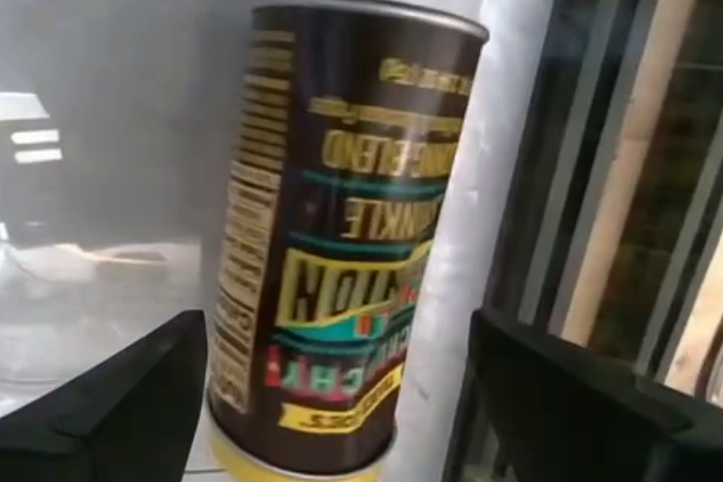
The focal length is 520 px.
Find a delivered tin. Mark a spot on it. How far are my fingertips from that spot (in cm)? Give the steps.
Where the fingertips would meet: at (343, 330), depth ≈ 10.9 cm
Delivered tin: at (358, 80), depth ≈ 9.1 cm
Forward = object depth - fingertip depth = 9.1 - 10.9 = -1.8 cm
Right of the fingertips ≈ 0.1 cm
Down from the fingertips ≈ -4.7 cm
Total distance = √(forward² + right² + down²) = √((-1.8)² + 0.1² + (-4.7)²) = 5.0 cm
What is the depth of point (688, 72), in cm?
16.9
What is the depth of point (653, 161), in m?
0.177
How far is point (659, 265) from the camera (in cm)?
18.8
